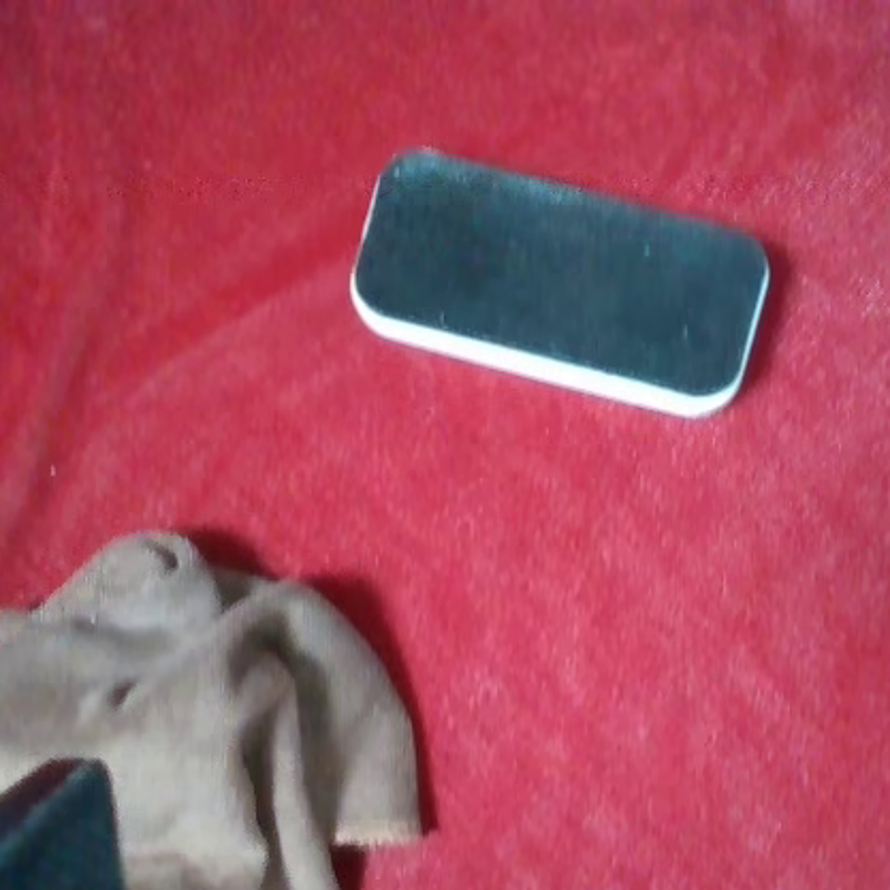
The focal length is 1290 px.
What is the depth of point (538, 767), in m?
0.430
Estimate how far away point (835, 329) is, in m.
0.430
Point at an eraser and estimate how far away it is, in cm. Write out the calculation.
Pixel: (560, 280)
Endpoints: (363, 233), (755, 336)
Size in the image = sqrt((755 - 363)^2 + (336 - 233)^2) = 405 px
Actual size: about 12.8 cm
Depth = focal length * actual size / size in the image = 1290 * 12.8 / 405 = 40.8 cm
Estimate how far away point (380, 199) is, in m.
0.412
